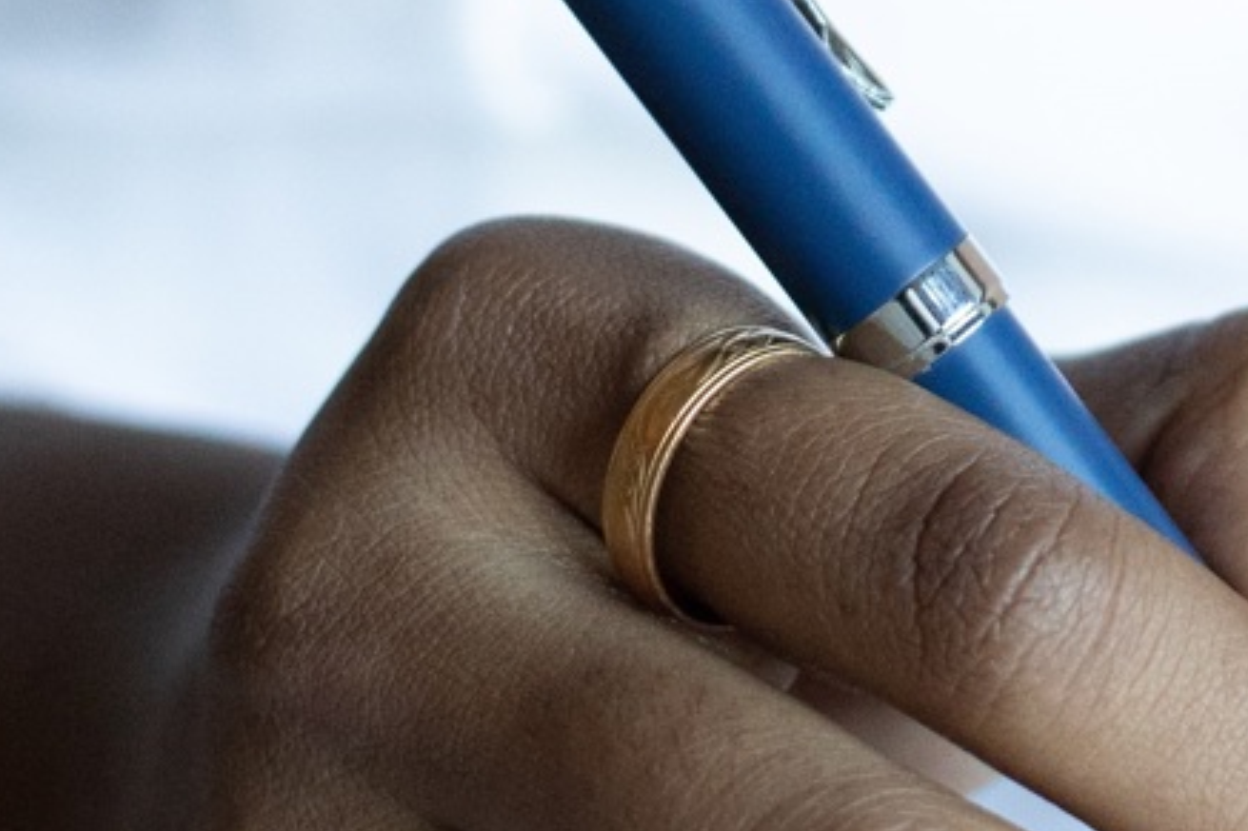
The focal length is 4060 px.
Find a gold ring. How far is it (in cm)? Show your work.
Pixel: (669, 441)
Opposite edges: (615, 581), (729, 329)
Span in the image = sqrt((729 - 615)^2 + (581 - 329)^2) = 277 px
Actual span: about 1.8 cm
Distance = focal length * actual span / span in the image = 4060 * 1.8 / 277 = 26.4 cm
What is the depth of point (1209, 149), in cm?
40.2
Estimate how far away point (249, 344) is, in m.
0.40
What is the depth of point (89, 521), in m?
0.32
